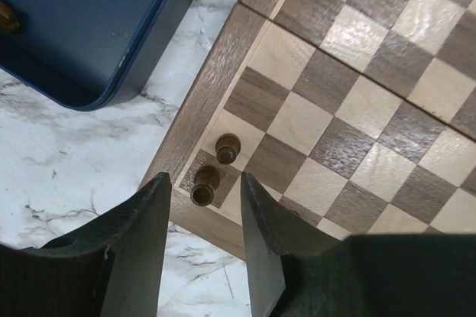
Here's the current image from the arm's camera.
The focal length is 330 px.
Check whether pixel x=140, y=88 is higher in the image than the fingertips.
Yes.

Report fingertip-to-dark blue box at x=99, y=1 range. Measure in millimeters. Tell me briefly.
About 150 mm from the dark blue box.

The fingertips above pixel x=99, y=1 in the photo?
No.

